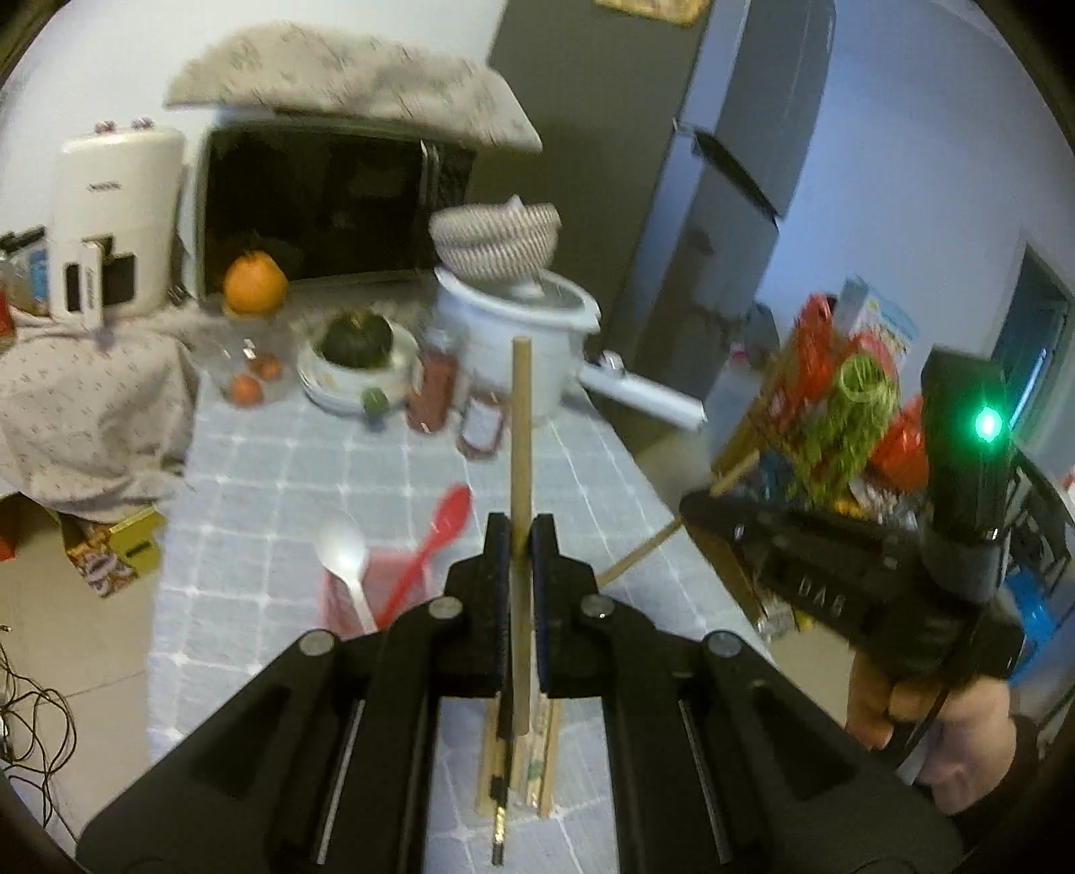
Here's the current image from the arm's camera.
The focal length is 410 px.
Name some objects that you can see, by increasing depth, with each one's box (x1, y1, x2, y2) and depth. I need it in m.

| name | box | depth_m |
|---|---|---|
| white spoon | [315, 510, 377, 633] | 0.242 |
| red spoon | [376, 484, 472, 629] | 0.267 |
| orange fruit | [223, 251, 288, 315] | 0.390 |
| orange fruit | [230, 374, 264, 407] | 0.455 |
| glass jar | [206, 312, 296, 407] | 0.457 |
| glass jar | [457, 375, 510, 460] | 0.473 |
| white bowl | [298, 322, 418, 405] | 0.474 |
| black microwave oven | [194, 116, 474, 297] | 0.475 |
| woven basket | [429, 204, 560, 283] | 0.476 |
| glass jar | [407, 321, 462, 434] | 0.482 |
| dark green pumpkin | [318, 310, 393, 369] | 0.492 |
| white electric cooking pot | [435, 266, 706, 430] | 0.496 |
| orange fruit | [248, 353, 284, 382] | 0.498 |

